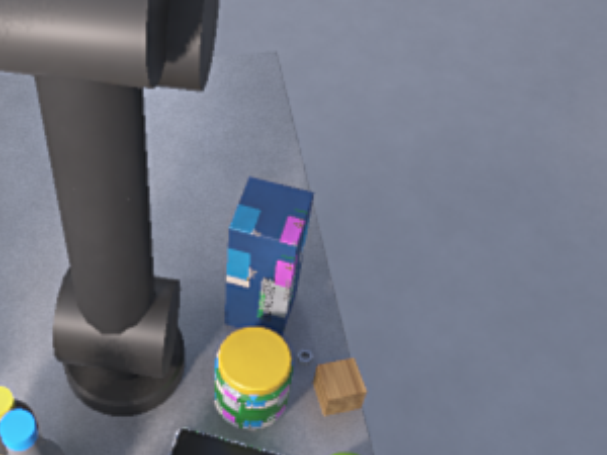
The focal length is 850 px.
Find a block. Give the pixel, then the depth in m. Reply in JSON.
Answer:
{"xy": [338, 387], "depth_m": 0.937}

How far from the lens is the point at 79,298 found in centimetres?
82.0

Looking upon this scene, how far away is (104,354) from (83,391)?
3.21 inches

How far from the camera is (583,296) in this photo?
213.7 centimetres

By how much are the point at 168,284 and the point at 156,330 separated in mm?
56

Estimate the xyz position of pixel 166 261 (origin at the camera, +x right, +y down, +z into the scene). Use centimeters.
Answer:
(-17.2, 4.3, 106.7)

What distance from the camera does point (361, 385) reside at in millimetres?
942

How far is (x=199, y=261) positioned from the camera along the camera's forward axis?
1.072 m

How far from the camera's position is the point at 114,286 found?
0.781 meters

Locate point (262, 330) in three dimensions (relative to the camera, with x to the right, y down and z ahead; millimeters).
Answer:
(-44, 110, 908)

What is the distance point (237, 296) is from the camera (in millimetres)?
964

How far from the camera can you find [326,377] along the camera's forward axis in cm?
94.3

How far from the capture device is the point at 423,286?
2109 mm
